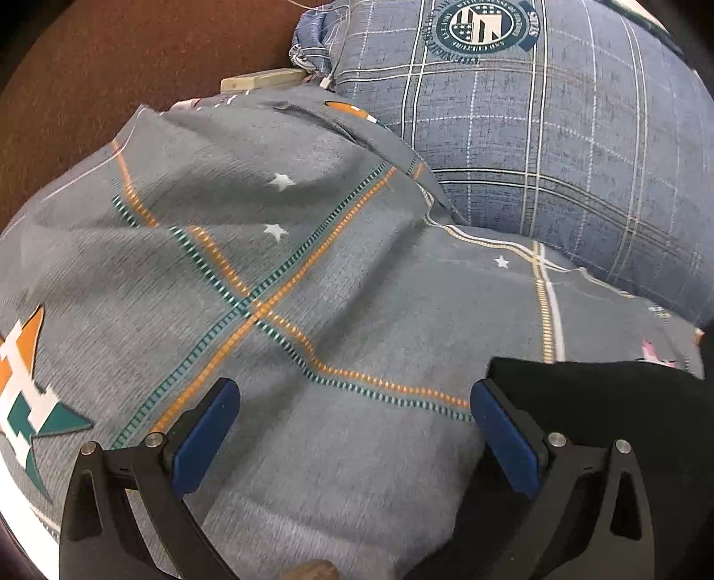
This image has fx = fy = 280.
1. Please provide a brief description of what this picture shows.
The picture shows a rumpled grey fabric cover with orange and green stripes and white stars, beside a blue plaid pillow, with two dark gripper fingers with blue pads in the foreground.
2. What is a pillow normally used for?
Supporting the head during rest.
3. Calculate the distance from the grey bed cover at (313, 277) to point (379, 322). Answer in meters.
0.059 metres.
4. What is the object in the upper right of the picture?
It is a blue plaid pillow.
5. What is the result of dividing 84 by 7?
The result of dividing 84 by 7 is 12.
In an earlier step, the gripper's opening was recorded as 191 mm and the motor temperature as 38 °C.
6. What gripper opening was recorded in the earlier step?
191 mm.
